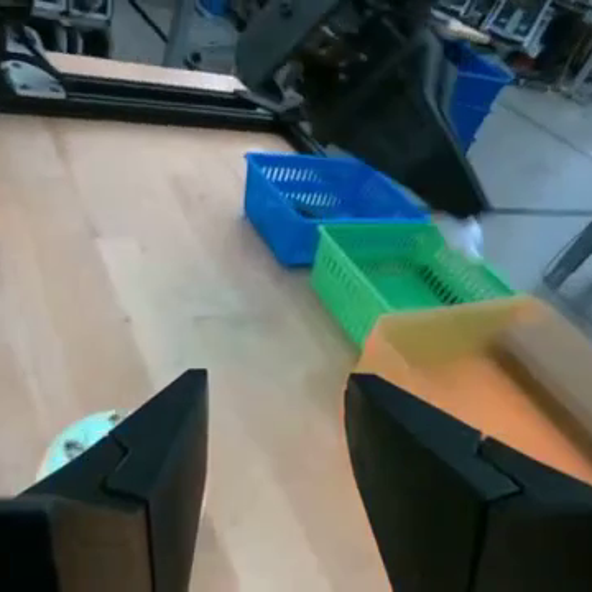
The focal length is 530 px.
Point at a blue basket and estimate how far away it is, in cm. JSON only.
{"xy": [306, 189], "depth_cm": 54.6}
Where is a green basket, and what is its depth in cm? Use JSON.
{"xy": [387, 268], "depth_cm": 49.9}
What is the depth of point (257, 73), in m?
0.184
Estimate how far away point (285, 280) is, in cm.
45.6
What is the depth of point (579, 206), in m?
3.341
